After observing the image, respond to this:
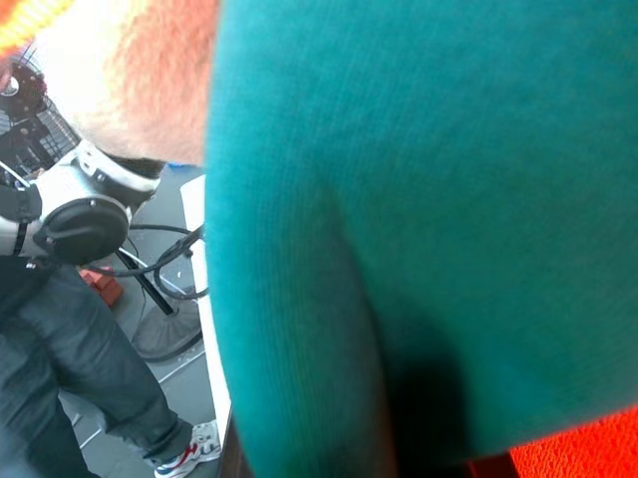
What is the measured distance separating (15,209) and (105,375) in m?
0.606

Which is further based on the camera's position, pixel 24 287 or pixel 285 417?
pixel 24 287

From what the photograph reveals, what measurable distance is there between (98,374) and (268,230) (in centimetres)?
85.5

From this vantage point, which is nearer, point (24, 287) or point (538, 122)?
point (538, 122)

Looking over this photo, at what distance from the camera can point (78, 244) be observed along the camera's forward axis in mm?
288

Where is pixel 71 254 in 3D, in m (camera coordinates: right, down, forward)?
(-0.180, 0.012, 0.290)

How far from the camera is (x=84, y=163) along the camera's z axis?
0.290 meters

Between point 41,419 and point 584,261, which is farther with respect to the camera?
point 41,419

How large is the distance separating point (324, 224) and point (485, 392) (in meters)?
0.037

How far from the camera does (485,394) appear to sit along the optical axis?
0.199 ft

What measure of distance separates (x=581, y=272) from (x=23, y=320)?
727mm

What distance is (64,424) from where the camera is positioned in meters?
0.651

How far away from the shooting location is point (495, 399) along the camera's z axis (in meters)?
0.061

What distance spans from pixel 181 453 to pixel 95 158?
35.29 inches

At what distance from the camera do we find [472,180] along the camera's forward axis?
5.4cm

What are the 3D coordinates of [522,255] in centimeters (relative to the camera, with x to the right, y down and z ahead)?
(3.0, 0.2, 5.5)

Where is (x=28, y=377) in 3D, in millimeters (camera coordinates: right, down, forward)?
(-429, 210, 584)

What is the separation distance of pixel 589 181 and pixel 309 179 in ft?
0.124

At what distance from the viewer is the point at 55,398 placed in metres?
0.637

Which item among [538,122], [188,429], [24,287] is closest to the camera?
[538,122]

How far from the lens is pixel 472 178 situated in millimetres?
54

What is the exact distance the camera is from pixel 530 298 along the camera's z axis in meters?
0.056

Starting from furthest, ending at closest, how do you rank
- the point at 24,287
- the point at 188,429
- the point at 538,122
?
the point at 188,429 → the point at 24,287 → the point at 538,122
